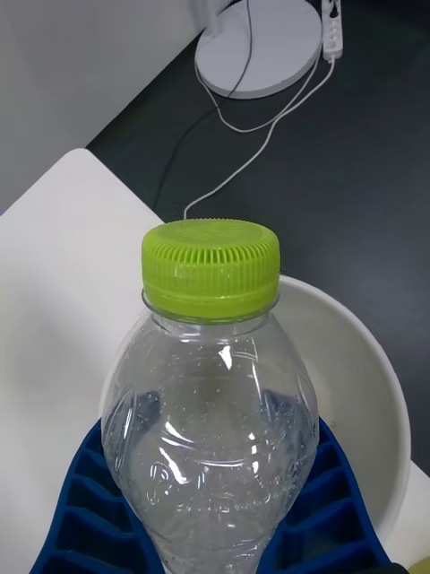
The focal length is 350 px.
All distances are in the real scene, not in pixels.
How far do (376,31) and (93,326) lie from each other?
68.56 inches

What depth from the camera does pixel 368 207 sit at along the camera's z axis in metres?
1.24

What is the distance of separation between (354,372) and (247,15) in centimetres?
192.5

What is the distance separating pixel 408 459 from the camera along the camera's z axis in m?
0.20

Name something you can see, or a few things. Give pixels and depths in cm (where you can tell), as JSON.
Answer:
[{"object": "gray bin", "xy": [381, 431], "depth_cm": 23.4}, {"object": "plastic bottle", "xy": [213, 421]}]

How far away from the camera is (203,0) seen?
1.59 m

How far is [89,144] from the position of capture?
1.67 m

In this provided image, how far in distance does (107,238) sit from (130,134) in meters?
1.23

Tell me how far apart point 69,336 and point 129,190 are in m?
0.26

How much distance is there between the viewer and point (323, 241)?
1.25m

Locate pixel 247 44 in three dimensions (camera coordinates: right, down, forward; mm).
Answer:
(165, -1112, 1578)

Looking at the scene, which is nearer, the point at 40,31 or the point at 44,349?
the point at 44,349

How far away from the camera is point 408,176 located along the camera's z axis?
124.5cm

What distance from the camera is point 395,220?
47.52 inches

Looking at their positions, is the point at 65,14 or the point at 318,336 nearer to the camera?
the point at 318,336

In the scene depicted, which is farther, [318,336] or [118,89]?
[118,89]

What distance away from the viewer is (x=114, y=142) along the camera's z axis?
1.64m

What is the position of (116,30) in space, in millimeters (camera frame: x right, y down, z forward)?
(-392, -1064, 1430)
